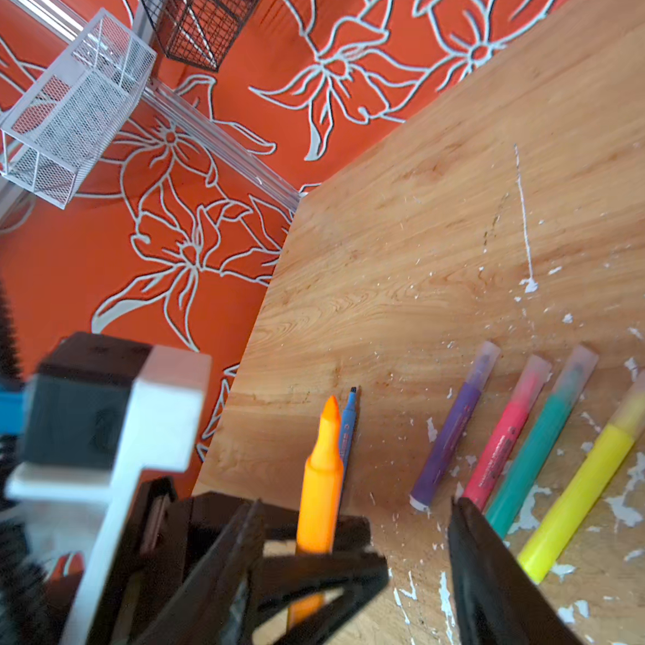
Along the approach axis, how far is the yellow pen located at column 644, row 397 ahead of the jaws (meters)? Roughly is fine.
0.10
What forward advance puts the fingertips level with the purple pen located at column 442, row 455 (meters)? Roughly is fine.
0.15
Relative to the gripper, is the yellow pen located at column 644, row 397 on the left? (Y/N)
N
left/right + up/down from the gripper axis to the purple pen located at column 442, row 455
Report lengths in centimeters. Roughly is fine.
7 to the right and 14 down
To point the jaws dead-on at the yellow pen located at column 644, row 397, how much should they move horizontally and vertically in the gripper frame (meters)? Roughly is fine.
0.16 to the right and 0.05 down
